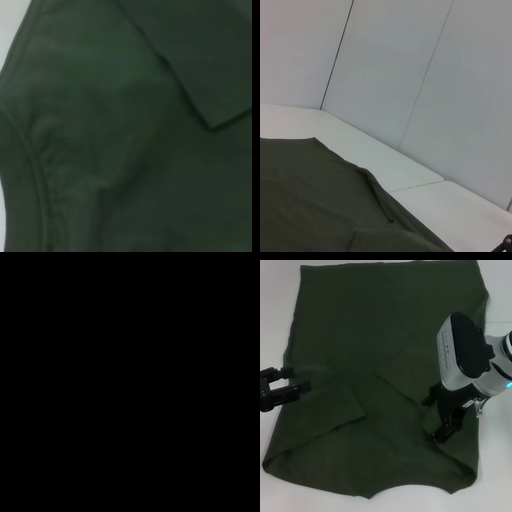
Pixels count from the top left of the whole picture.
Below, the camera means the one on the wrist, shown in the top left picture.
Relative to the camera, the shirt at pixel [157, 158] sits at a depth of 10.0 inches.
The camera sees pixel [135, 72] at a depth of 11.2 inches.
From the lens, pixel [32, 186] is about 9.2 inches away.
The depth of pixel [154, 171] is 9.8 inches.
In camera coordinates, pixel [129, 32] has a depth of 11.9 inches.
